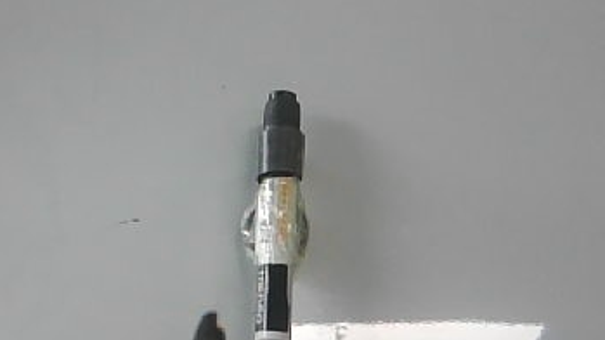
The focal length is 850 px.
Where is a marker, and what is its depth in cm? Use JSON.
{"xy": [279, 226], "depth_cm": 35.4}
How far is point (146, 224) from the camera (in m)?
0.382
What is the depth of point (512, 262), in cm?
37.8
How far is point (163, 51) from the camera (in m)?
0.398
